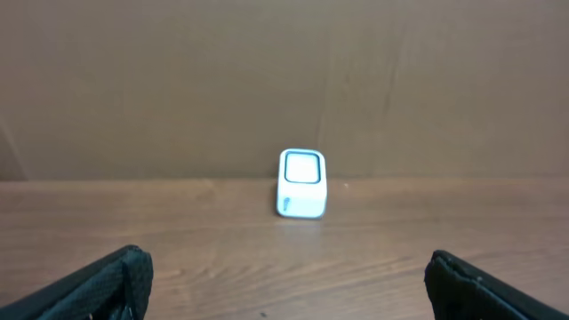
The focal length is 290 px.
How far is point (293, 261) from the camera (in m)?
0.464
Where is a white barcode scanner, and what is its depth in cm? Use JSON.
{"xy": [300, 188], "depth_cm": 54.1}
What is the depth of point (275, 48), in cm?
55.4
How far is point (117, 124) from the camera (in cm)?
60.4
